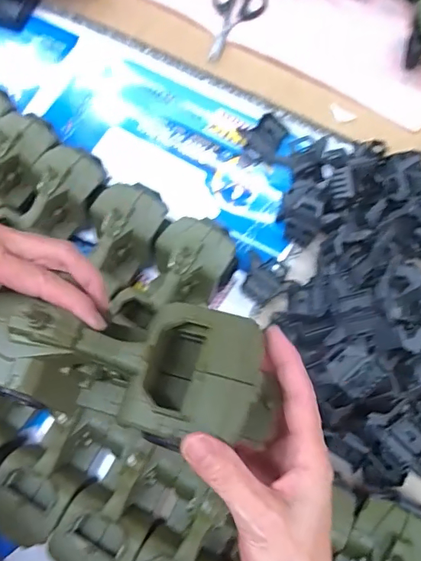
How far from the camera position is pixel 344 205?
1.828 ft

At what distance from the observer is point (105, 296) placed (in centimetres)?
30.0

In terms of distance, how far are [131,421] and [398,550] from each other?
287 mm

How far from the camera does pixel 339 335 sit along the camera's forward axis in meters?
0.50

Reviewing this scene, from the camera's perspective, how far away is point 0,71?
730 millimetres

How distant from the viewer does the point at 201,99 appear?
2.201ft

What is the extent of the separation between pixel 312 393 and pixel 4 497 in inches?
12.96

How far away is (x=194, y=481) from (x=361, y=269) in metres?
0.30

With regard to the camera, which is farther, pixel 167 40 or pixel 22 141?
pixel 167 40

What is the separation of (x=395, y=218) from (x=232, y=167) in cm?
21.3

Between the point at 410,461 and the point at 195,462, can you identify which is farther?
the point at 410,461

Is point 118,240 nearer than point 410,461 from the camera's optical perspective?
No

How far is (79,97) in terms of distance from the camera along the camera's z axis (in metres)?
0.69

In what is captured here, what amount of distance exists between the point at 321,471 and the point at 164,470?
223mm

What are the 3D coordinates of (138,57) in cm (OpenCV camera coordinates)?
(-10.2, -30.1, 70.0)

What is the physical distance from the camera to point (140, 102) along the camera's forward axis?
2.223 feet

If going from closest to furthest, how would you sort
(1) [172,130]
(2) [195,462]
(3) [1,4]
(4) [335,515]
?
(2) [195,462], (4) [335,515], (1) [172,130], (3) [1,4]

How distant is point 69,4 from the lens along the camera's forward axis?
0.74m

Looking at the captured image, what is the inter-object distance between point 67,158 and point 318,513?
1.556ft

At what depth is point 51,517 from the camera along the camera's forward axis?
1.336 ft

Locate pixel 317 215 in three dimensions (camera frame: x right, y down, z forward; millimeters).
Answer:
(117, -68, 551)

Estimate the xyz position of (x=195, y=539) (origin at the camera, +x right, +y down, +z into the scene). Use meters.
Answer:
(-0.012, 0.235, 0.398)

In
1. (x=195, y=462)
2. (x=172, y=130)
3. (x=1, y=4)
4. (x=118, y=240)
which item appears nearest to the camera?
(x=195, y=462)
